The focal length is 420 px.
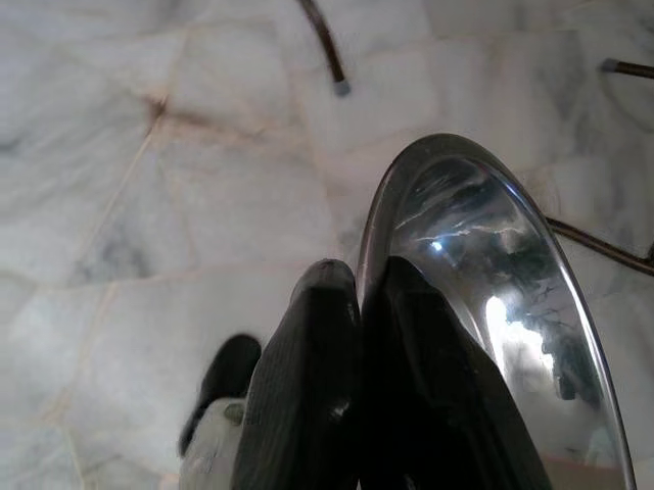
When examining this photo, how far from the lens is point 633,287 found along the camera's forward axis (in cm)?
86.7

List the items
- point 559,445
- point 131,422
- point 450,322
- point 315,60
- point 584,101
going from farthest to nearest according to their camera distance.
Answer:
1. point 584,101
2. point 315,60
3. point 131,422
4. point 559,445
5. point 450,322

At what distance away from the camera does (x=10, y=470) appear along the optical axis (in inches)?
22.22

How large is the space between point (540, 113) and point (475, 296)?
0.807 meters

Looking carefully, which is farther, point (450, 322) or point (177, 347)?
point (177, 347)

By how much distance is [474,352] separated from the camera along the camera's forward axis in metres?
0.067

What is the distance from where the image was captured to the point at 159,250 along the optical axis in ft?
2.080

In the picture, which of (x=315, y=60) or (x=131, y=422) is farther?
(x=315, y=60)

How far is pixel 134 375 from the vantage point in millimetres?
608

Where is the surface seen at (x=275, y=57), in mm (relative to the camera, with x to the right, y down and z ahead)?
(-97, -328, 718)

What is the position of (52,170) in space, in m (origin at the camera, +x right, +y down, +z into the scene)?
(-0.416, -0.112, 0.613)

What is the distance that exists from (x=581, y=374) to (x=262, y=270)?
20.73 inches

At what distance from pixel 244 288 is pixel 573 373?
527 mm

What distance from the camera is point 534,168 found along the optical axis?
835 millimetres

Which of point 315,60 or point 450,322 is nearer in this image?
point 450,322

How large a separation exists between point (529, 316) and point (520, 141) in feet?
2.428

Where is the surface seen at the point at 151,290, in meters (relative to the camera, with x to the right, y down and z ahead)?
(-0.272, 0.068, 0.625)

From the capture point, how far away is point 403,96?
0.791 meters

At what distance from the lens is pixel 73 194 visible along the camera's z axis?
2.020 ft

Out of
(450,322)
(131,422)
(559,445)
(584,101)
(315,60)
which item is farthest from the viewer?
(584,101)

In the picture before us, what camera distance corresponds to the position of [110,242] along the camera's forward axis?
619 mm

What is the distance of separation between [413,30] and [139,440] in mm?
865

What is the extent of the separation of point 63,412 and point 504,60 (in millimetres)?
994
